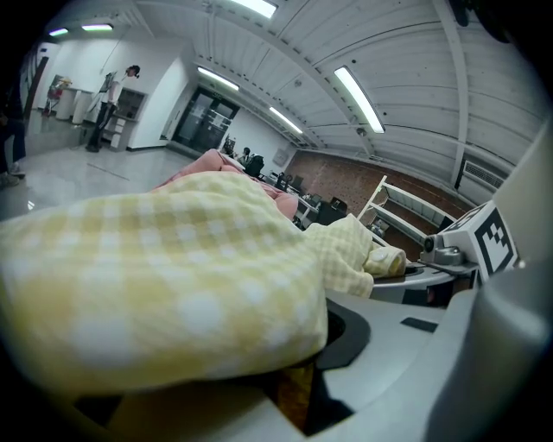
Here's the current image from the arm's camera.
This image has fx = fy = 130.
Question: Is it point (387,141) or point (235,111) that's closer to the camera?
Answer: Point (387,141).

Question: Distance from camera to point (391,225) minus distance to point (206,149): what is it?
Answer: -2.25 m.

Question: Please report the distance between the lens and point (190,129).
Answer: 3.73 m.

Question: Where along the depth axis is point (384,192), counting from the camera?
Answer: 2.25 m.

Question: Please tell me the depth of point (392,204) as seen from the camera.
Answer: 2.11 m.

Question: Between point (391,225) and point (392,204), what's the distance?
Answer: 0.45 m.

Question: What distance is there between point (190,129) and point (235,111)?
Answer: 1.80 m.

